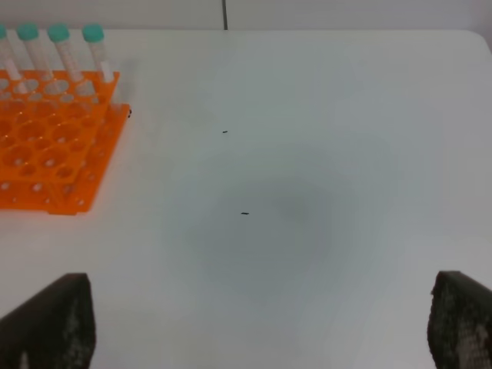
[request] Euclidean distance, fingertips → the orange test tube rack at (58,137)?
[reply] The orange test tube rack is 42.0 cm away.
